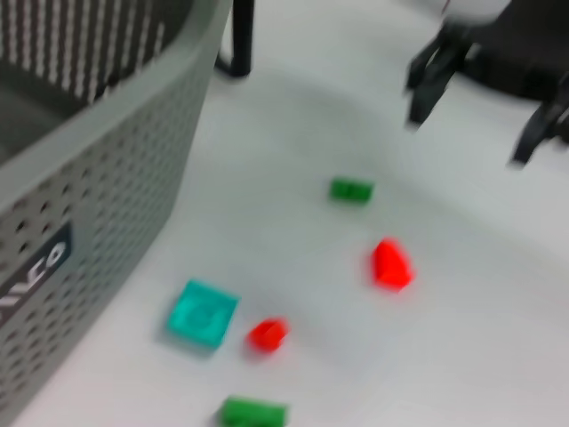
Q1. Looking at this photo, what's the depth of the point at (352,282)?
A1. 36.6 cm

Q2. Could you estimate how far the point at (137,232) is from the camera?
A2. 27.6 cm

Q3. At what distance from the camera does the point at (40,272) appear?
A3. 18.8 cm

Q4. camera to the point at (174,210) distance pls
A4. 36.2 cm

